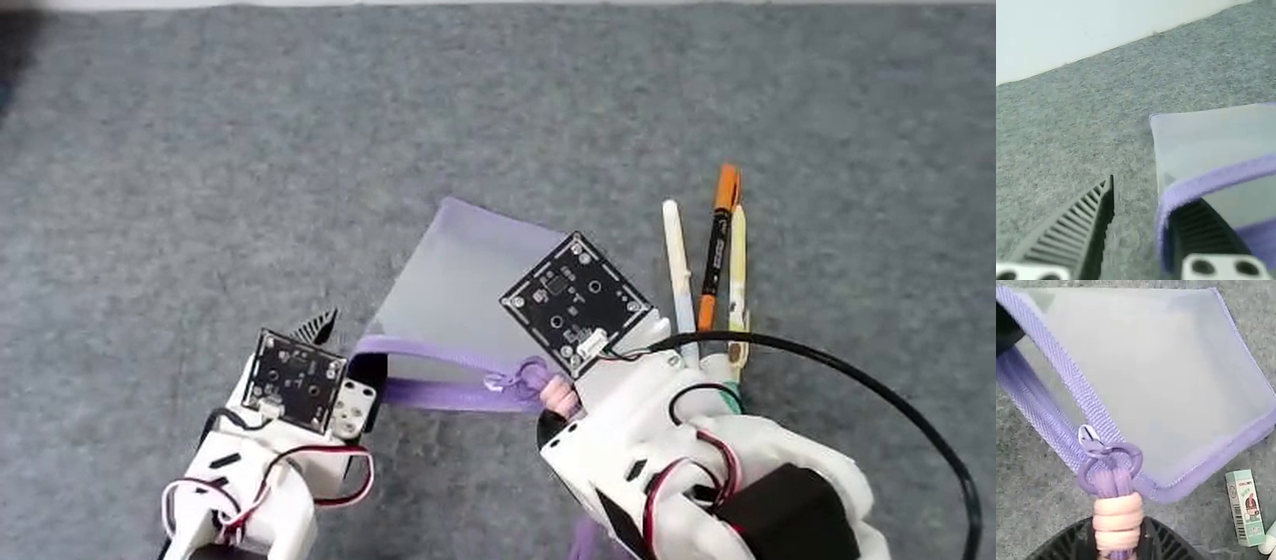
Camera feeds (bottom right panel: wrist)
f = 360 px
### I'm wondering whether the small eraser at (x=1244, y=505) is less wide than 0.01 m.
no

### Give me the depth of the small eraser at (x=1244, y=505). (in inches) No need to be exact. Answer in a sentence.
From where the picture was taken, the small eraser at (x=1244, y=505) is about 11 in away.

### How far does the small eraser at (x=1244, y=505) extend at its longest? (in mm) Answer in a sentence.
The longest side of the small eraser at (x=1244, y=505) is approximately 60 mm.

